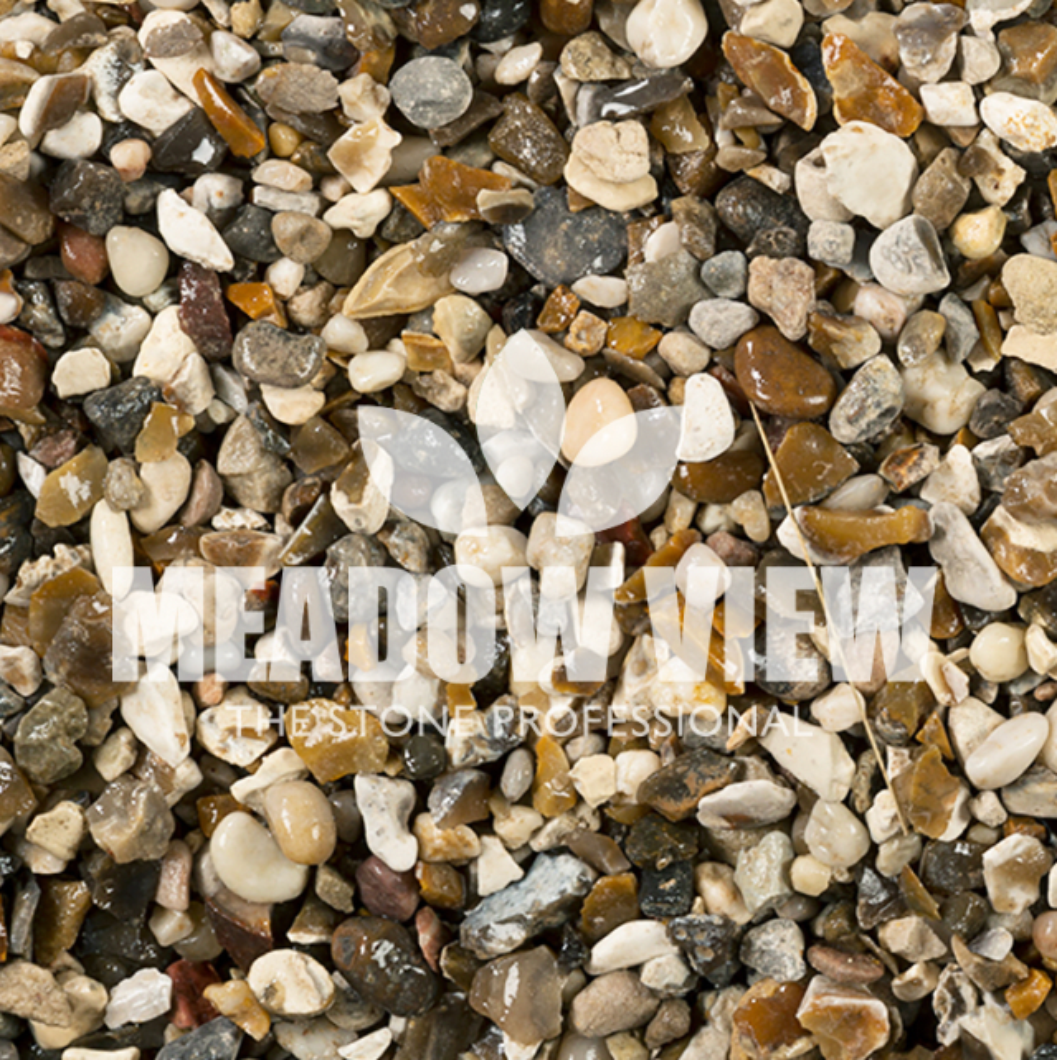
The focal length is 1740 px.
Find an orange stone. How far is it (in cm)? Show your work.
Location: (448, 190)
Edge pixels: (398, 200), (509, 180)
Size in pixels = sqrt((509 - 398)^2 + (200 - 180)^2) = 113 px
True size ≈ 1.7 cm
Depth = focal length * true size / size in pixels = 1740 * 1.7 / 113 = 26.2 cm
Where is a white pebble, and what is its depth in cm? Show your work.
Location: (255, 861)
Edge pixels: (217, 828), (296, 897)
Size in pixels = sqrt((296 - 217)^2 + (897 - 828)^2) = 105 px
True size ≈ 1.6 cm
Depth = focal length * true size / size in pixels = 1740 * 1.6 / 105 = 26.5 cm
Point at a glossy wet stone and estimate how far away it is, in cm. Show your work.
Location: (383, 965)
Edge pixels: (341, 925), (428, 1007)
Size in pixels = sqrt((428 - 341)^2 + (1007 - 925)^2) = 120 px
True size ≈ 1.8 cm
Depth = focal length * true size / size in pixels = 1740 * 1.8 / 120 = 26.1 cm
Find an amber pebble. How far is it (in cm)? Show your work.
Location: (862, 530)
Edge pixels: (803, 532), (930, 527)
Size in pixels = sqrt((930 - 803)^2 + (532 - 527)^2) = 127 px
True size ≈ 1.9 cm
Depth = focal length * true size / size in pixels = 1740 * 1.9 / 127 = 26.0 cm
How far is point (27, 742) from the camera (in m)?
0.268
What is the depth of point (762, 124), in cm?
25.8
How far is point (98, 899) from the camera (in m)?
0.270
